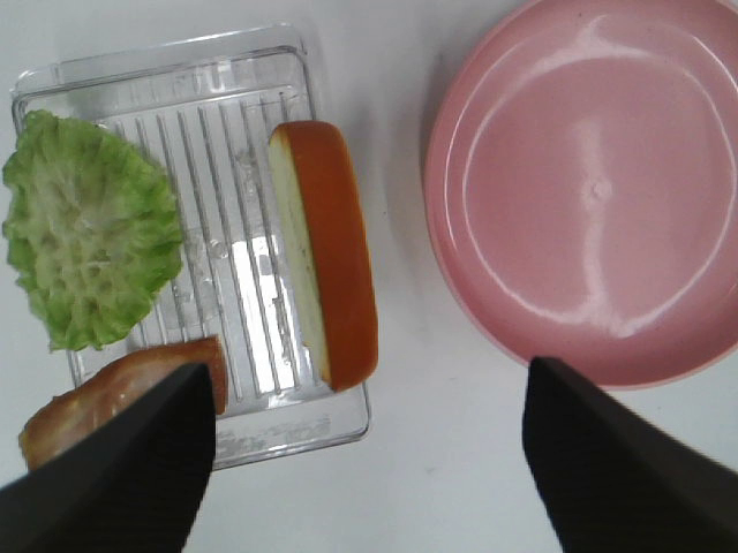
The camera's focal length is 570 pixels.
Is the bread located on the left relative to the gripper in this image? Yes.
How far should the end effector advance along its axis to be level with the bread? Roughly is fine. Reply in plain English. In the gripper's forward direction, the gap from the tips to the bread measures 7 centimetres.
